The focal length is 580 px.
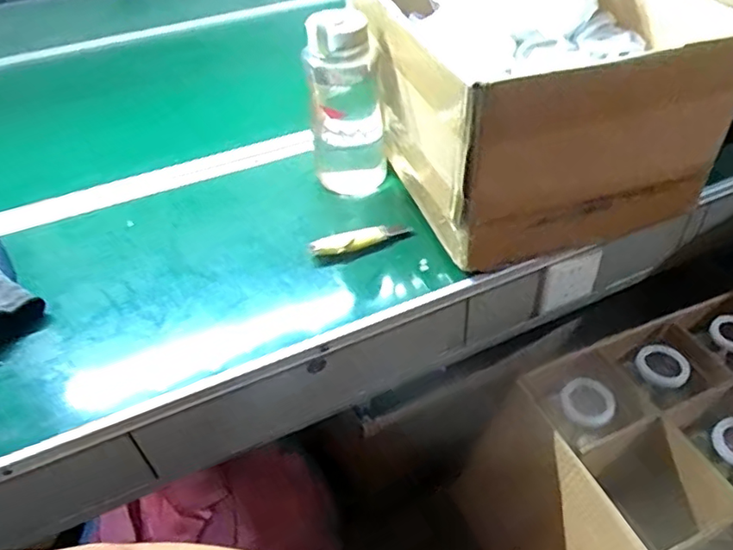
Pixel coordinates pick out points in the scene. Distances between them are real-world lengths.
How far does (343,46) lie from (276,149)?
0.702ft

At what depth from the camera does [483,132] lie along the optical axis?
483mm

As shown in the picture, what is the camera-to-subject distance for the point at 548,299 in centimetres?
71.4

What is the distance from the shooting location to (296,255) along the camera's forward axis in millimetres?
628

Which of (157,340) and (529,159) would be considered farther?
(157,340)

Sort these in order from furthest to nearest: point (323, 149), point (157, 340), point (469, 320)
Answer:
point (323, 149)
point (469, 320)
point (157, 340)

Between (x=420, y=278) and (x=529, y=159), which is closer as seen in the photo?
(x=529, y=159)

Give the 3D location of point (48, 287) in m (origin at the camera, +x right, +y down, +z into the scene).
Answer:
(-0.340, 0.013, 0.625)

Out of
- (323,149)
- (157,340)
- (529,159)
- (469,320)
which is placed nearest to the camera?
(529,159)

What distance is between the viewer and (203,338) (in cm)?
57.1

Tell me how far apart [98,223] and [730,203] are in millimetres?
797

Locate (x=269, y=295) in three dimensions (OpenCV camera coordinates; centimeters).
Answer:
(-10.0, 2.1, 59.9)

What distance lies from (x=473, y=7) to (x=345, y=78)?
0.216 m

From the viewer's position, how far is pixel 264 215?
2.193ft

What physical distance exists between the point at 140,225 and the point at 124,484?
291 millimetres

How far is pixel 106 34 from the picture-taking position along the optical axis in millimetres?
1147

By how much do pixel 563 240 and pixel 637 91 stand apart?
0.161m

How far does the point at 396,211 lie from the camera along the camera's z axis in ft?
2.174

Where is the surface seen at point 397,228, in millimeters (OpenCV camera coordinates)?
(35, -51, 649)

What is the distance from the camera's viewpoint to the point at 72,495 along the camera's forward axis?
1.862 ft

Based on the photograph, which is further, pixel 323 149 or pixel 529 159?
pixel 323 149

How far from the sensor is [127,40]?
3.717 feet

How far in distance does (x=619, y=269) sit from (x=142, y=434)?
23.37 inches
